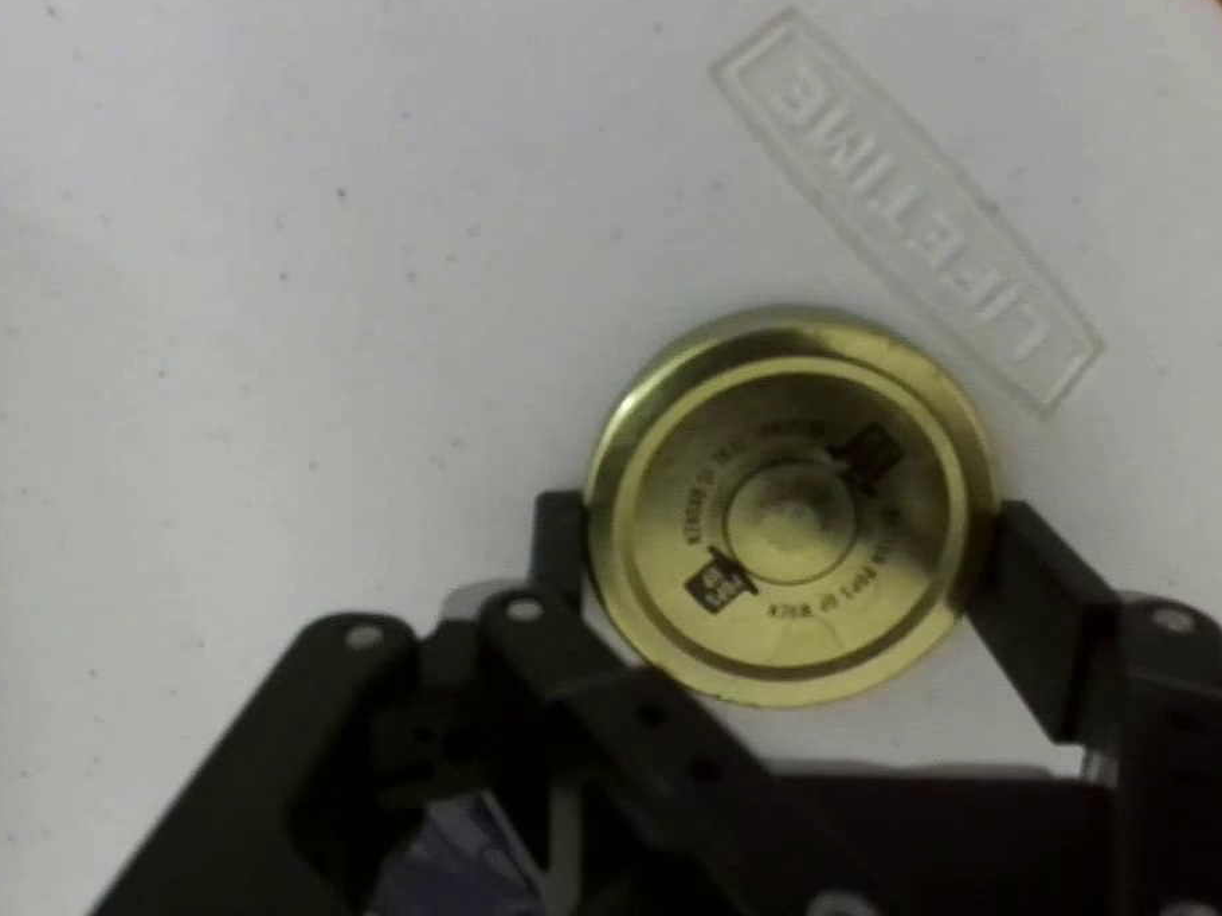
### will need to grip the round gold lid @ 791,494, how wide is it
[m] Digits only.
0.062

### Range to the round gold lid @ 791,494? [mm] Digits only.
153

